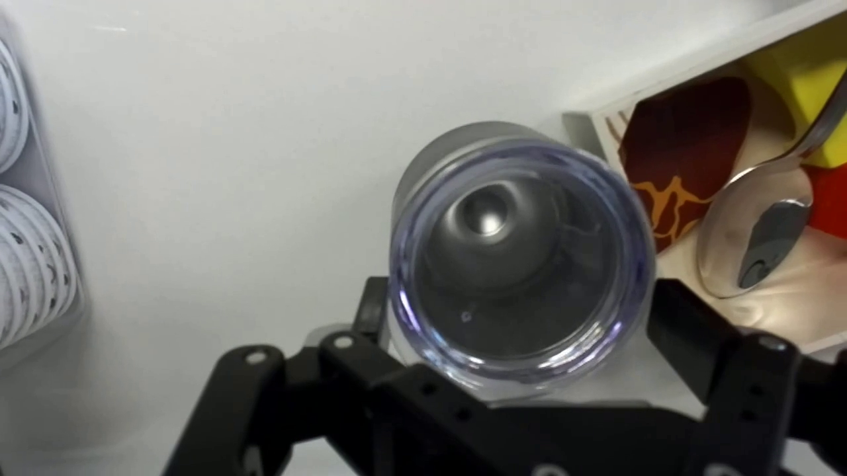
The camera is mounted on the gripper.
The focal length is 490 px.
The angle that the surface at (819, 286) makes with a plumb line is 2°.
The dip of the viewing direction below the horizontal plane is 73°.
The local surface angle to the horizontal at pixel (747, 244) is 14°.
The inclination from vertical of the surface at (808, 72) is 75°.
